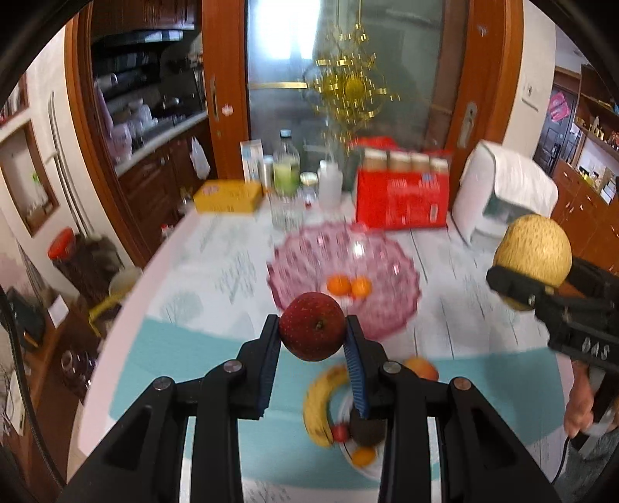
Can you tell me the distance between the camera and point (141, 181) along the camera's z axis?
1115 millimetres

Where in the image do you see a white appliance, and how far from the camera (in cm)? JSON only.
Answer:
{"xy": [503, 189], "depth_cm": 40.1}

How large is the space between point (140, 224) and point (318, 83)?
1.27 m

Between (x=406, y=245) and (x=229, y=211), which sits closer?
(x=406, y=245)

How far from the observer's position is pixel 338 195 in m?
0.63

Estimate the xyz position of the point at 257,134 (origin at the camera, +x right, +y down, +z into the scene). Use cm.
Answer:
(-15.5, -39.2, 64.7)

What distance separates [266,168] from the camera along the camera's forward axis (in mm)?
628

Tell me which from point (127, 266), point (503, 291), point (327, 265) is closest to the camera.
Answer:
point (503, 291)

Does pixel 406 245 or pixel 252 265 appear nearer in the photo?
pixel 252 265

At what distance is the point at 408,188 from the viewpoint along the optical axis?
52.6 cm

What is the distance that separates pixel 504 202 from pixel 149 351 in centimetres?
88.3

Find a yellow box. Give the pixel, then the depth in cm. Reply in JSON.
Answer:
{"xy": [228, 196], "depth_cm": 60.8}

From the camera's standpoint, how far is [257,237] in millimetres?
568

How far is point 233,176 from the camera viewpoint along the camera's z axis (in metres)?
0.75

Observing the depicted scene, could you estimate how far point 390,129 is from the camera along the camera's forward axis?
589 millimetres

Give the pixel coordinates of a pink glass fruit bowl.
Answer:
[391,267]

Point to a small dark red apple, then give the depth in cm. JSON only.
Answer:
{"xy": [312, 331], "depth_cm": 10.1}

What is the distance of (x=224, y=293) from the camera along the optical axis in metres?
0.45

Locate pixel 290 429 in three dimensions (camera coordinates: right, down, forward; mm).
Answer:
(-26, 248, 289)

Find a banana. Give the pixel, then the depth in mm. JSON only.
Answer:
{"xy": [315, 406], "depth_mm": 290}

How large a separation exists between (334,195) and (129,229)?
1119 millimetres

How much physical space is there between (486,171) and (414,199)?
0.22 metres
